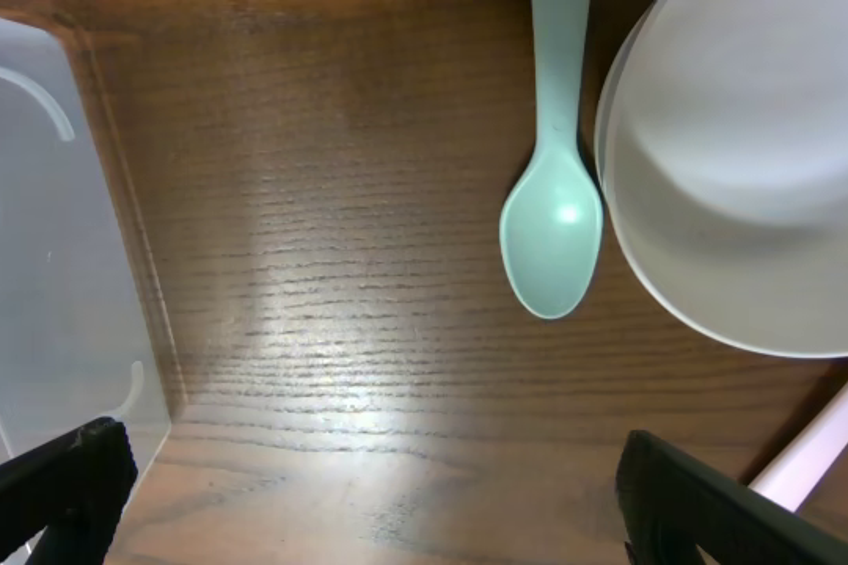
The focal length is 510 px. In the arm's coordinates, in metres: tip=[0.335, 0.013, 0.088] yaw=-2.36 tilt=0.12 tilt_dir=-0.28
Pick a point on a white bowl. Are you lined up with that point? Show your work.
White bowl: at (749, 173)
Spot straight below the gripper: (384, 286)
Gap right in the picture ≈ 0.119 m
Gap up in the picture ≈ 0.044 m
Picture right, in the arm's axes = (cos(yaw), sin(yaw)) = (cos(-2.36), sin(-2.36)) = (-0.710, -0.704)
Picture up, in the arm's axes = (-sin(yaw), cos(yaw)) = (0.704, -0.710)
Move = gap right × picture right + gap up × picture up = 0.119 × (-0.710, -0.704) + 0.044 × (0.704, -0.710) = (-0.054, -0.115) m
New position = tip + move = (0.335, 0.013) + (-0.054, -0.115) = (0.281, -0.102) m
Length of the move = √((-0.054)² + (-0.115)²) = 0.127 m
Lined up (within 0.02 m)? 0.127 ≥ 0.02, so no
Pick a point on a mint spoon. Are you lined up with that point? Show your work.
Mint spoon: at (555, 220)
Spot straight below the gripper: (384, 286)
Gap right in the picture ≈ 0.056 m
Gap up in the picture ≈ 0.028 m
Picture right, in the arm's axes = (cos(yaw), sin(yaw)) = (cos(-2.36), sin(-2.36)) = (-0.710, -0.704)
Picture up, in the arm's axes = (-sin(yaw), cos(yaw)) = (0.704, -0.710)
Move = gap right × picture right + gap up × picture up = 0.056 × (-0.710, -0.704) + 0.028 × (0.704, -0.710) = (-0.020, -0.059) m
New position = tip + move = (0.335, 0.013) + (-0.020, -0.059) = (0.315, -0.046) m
Length of the move = √((-0.020)² + (-0.059)²) = 0.062 m
Lined up (within 0.02 m)? 0.062 ≥ 0.02, so no
